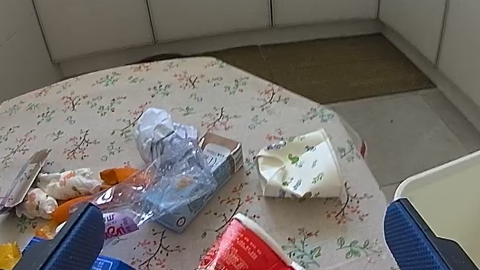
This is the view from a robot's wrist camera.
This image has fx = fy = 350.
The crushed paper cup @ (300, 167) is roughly 82 millimeters across.
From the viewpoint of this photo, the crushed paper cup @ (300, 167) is 359 millimeters away.
